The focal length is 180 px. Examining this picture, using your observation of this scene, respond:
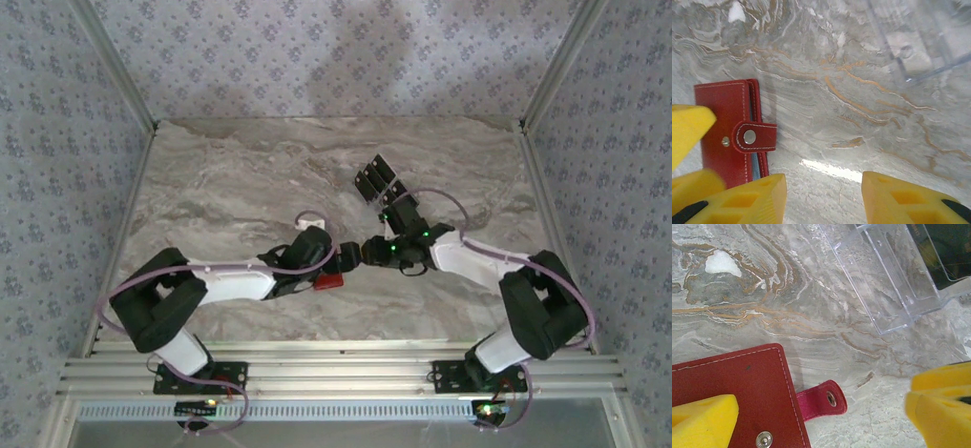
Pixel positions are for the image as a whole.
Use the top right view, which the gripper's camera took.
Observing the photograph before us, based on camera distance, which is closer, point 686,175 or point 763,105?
point 686,175

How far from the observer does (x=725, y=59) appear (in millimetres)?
173

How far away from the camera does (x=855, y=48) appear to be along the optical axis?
0.120 meters

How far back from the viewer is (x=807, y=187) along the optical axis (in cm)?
14.9

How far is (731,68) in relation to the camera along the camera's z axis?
0.563 feet

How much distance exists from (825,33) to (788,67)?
3.9 centimetres

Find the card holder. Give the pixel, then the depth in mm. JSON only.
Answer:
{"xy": [722, 116], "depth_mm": 159}

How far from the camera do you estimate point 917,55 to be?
0.104 m

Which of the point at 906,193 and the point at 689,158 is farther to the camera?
the point at 689,158

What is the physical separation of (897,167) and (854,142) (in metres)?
0.031

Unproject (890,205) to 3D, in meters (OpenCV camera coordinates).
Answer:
(0.023, 0.031, 0.060)

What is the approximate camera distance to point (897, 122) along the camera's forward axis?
0.114 m

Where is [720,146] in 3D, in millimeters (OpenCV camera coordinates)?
(-91, 31, 163)

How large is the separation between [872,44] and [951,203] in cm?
9.2

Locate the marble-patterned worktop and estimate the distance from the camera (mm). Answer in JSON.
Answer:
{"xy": [868, 102], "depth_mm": 120}

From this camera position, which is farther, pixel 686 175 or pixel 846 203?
pixel 846 203

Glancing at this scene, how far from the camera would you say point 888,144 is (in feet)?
0.385

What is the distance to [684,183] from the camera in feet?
0.226

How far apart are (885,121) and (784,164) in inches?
3.60
